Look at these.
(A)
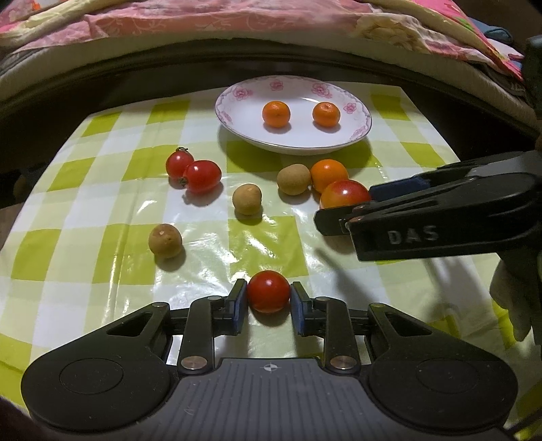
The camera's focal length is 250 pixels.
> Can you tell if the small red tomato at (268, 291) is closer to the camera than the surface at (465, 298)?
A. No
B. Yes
B
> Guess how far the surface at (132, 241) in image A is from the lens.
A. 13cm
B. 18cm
B
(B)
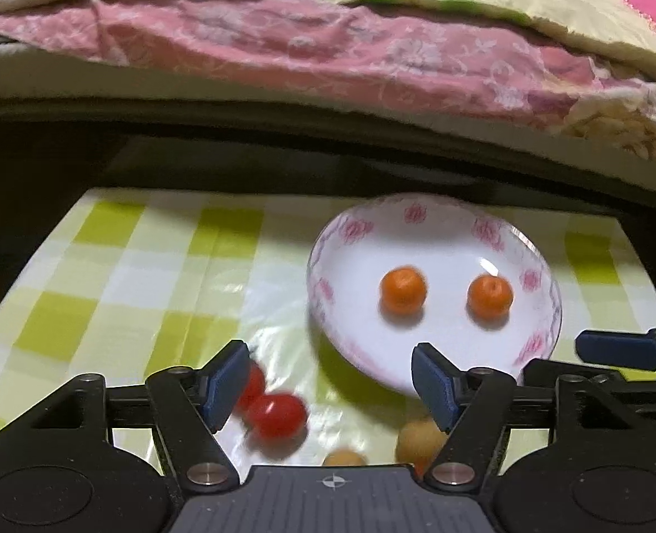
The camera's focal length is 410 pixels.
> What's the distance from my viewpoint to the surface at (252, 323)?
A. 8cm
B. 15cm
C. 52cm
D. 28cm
D
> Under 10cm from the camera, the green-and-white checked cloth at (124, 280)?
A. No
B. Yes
A
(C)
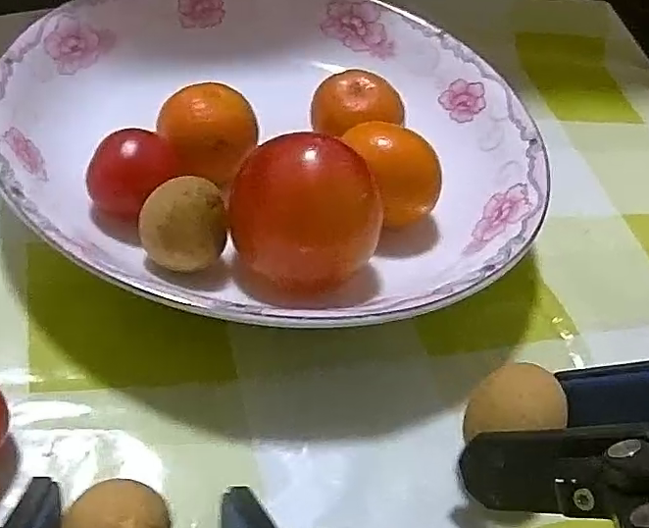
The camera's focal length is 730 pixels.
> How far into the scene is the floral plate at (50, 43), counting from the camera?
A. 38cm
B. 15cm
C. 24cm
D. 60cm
C
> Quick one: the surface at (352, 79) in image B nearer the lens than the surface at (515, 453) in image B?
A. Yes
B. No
B
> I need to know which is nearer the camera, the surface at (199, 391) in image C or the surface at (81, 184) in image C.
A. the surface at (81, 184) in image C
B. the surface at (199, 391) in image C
B
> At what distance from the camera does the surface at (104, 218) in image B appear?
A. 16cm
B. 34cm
B
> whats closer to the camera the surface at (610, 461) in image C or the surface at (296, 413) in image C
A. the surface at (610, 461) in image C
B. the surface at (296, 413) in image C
A
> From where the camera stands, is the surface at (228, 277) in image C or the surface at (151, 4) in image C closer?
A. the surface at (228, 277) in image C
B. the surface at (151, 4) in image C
A
